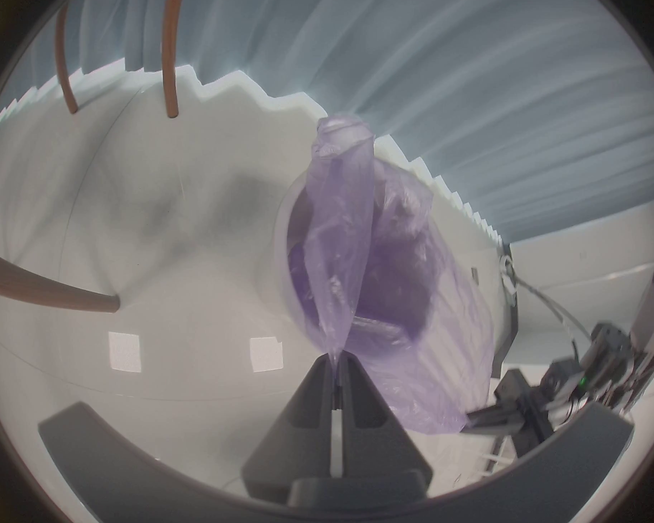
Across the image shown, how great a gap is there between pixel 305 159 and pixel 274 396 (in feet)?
1.851

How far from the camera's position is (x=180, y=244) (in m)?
0.282

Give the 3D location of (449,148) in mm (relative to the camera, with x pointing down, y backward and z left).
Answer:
(-485, -624, -524)

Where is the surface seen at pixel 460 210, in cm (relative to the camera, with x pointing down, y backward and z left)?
(-31.7, -97.7, -83.5)

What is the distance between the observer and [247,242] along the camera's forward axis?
0.350m

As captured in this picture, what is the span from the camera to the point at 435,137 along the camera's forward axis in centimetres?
53.7

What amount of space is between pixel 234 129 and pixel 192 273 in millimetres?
351

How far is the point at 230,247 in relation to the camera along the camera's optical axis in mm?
332

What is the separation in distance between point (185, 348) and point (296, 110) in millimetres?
668

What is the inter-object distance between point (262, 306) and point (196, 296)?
123 mm

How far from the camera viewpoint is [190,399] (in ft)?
0.756

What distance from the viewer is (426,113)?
488 mm

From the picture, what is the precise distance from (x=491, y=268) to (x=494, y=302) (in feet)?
0.907

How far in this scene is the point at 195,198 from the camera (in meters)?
0.305

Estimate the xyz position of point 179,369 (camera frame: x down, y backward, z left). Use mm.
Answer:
(182, -236, 251)

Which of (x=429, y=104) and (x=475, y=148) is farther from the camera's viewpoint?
(x=475, y=148)

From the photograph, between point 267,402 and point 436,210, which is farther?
point 436,210

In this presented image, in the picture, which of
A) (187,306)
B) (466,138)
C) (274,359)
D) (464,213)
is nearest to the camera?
(187,306)

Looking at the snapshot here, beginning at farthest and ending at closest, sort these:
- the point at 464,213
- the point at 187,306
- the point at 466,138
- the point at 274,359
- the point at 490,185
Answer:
1. the point at 464,213
2. the point at 490,185
3. the point at 466,138
4. the point at 274,359
5. the point at 187,306

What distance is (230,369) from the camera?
28.1cm

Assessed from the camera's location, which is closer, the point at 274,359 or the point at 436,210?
the point at 274,359

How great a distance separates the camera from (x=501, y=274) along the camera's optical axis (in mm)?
1372

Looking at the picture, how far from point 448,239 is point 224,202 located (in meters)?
0.938
